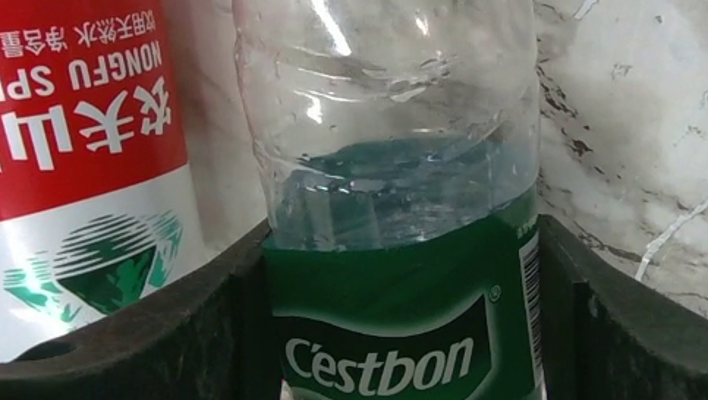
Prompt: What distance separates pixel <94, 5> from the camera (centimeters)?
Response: Roughly 13.7 centimeters.

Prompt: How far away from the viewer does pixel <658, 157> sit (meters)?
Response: Roughly 0.147 meters.

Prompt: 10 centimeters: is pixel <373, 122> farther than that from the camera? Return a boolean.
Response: True

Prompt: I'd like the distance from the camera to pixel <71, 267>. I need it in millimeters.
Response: Roughly 150 millimeters.

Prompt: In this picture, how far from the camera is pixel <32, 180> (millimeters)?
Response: Roughly 141 millimeters.

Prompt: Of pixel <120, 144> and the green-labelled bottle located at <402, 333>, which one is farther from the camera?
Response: Pixel <120, 144>.

